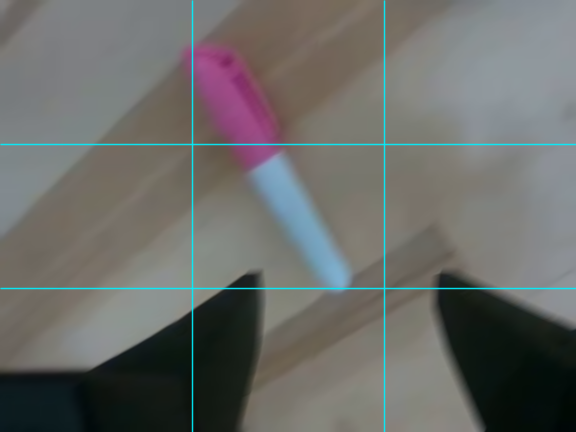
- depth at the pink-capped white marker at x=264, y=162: 119 mm
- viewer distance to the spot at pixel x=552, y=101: 109 mm
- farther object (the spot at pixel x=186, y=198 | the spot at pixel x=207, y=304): the spot at pixel x=186, y=198
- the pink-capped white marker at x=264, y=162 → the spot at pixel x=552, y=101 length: 87 mm
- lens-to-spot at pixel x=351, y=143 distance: 120 mm
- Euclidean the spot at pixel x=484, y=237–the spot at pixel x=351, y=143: 54 mm
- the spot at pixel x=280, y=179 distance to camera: 121 mm
